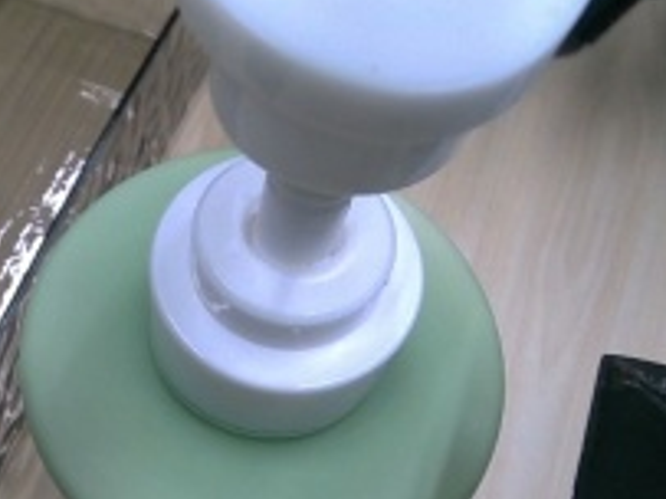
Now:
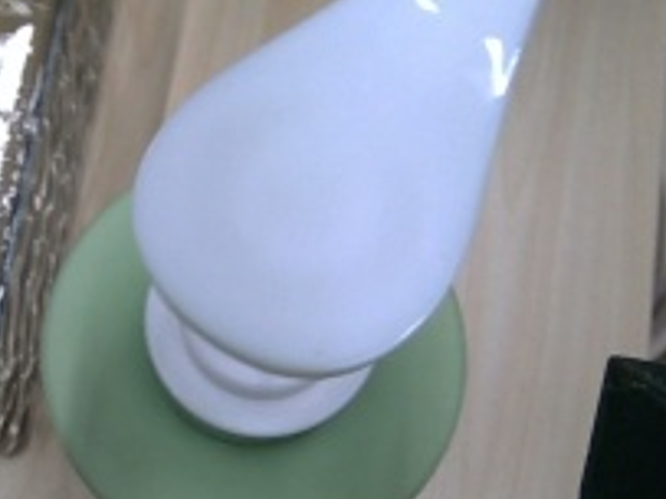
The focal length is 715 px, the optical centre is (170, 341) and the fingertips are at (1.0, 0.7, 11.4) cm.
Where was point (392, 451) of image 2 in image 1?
[410, 477]
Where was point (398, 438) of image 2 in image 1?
[414, 472]
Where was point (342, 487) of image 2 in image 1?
out of view
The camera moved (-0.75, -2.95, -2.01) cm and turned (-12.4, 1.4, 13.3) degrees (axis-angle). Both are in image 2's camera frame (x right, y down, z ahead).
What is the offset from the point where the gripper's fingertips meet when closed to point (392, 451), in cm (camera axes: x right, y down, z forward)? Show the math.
Same point in image 1: (410, 477)
Lens distortion: small
Without the rotation = (410, 477) rotated by (12.4, -1.4, -13.3) degrees = (395, 266)
Disparity in y = 266 − 451 = -185 px
Pixels from centre = 266 − 341 = -75 px
Depth = (focal length × move down − pixels from centre × move ahead) / disparity = (715 × (-2.95) − (-75) × (-2.01)) / (-185) = (-2109.25 − 150.75) / (-185) = -2260 / (-185) = 12.2 cm
Right of the camera = (x − centre x) × depth / focal length = (392 − 170) × 12.2 / 715 = 3.8 cm
Down from the camera = (y − centre y) × depth / focal length = (451 − 341) × 12.2 / 715 = 1.9 cm
From the fingertips = (right, down, depth) − fingertips = (3.8, 1.9, 12.2) − (1.0, 0.7, 11.4) = (2.8, 1.2, 0.8) cm
Between the fingers? maybe
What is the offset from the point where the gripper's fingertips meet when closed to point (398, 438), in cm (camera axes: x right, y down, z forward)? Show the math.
Same point in image 1: (414, 472)
Lens distortion: small
Without the rotation = (414, 472) rotated by (12.4, -1.4, -13.3) degrees = (398, 260)
Disparity in y = 260 − 438 = -178 px
Pixels from centre = 260 − 341 = -81 px
Depth = (focal length × move down − pixels from centre × move ahead) / disparity = (715 × (-2.95) − (-81) × (-2.01)) / (-178) = (-2109.25 − 162.81) / (-178) = -2272.06 / (-178) = 12.8 cm
Right of the camera = (x − centre x) × depth / focal length = (398 − 170) × 12.8 / 715 = 4.1 cm
Down from the camera = (y − centre y) × depth / focal length = (438 − 341) × 12.8 / 715 = 1.7 cm
From the fingertips = (right, down, depth) − fingertips = (4.1, 1.7, 12.8) − (1.0, 0.7, 11.4) = (3.1, 1.0, 1.4) cm
Between the fingers? maybe
